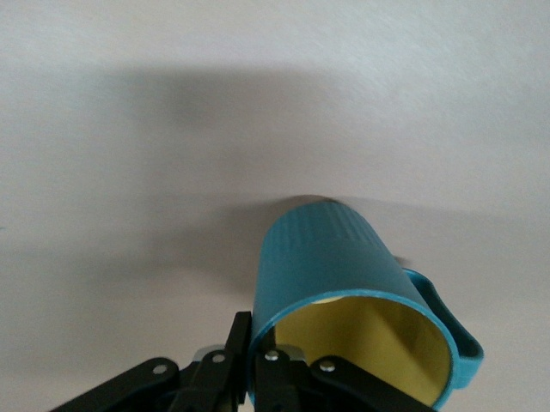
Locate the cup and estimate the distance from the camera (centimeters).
column 331, row 258, 14 cm

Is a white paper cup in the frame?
no

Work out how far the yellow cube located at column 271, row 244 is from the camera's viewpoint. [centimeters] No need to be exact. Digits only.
not in frame

